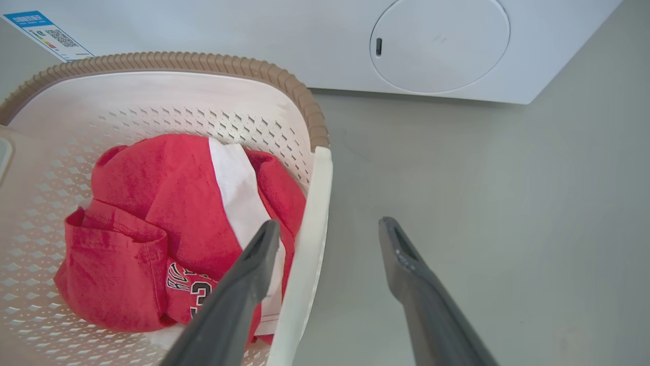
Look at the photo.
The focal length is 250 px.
Query: Tell me the distance from the viewpoint to the spot at pixel (541,277). Report lengths in centimeters.
Result: 21.9 centimetres
Query: The spot at pixel (108,40) closer than the spot at pixel (227,67)?
Result: nope
Query: Guess how far the spot at pixel (255,252) is from the lens. Report lengths in centimeters.
Result: 8.3 centimetres
Query: From the viewpoint of this shot, is the spot at pixel (362,83) under 12 centimetres away?
Result: nope
Query: Please give distance of the spot at pixel (255,252) from the spot at pixel (129,17). Report lengths in centimeters.
Result: 30.1 centimetres
Query: Say how far the spot at pixel (139,23) is from the spot at pixel (362,83). Report lengths in centimeters.
Result: 24.0 centimetres
